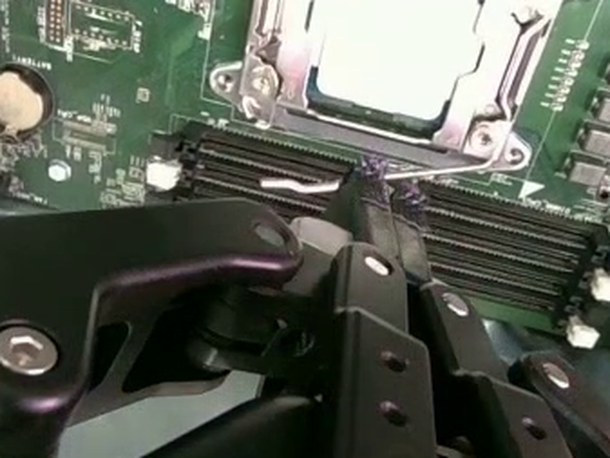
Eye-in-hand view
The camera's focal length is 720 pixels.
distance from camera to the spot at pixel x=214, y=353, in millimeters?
Depth: 107 mm.
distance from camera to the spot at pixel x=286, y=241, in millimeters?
Depth: 112 mm.
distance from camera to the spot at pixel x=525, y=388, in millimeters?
Depth: 113 mm.
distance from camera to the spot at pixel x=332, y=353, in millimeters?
Depth: 92 mm.
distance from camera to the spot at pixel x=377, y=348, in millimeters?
Depth: 92 mm.
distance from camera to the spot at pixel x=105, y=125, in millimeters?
Depth: 241 mm.
